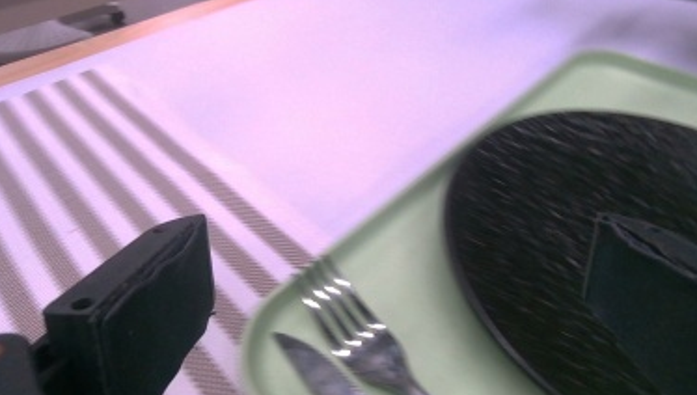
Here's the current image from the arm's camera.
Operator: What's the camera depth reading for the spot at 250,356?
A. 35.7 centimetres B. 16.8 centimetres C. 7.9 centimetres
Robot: B.
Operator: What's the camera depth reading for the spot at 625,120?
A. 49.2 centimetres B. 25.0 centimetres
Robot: B.
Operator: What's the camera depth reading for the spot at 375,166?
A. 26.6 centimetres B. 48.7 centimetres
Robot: A.
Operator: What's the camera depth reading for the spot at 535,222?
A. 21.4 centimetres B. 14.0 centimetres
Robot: A.
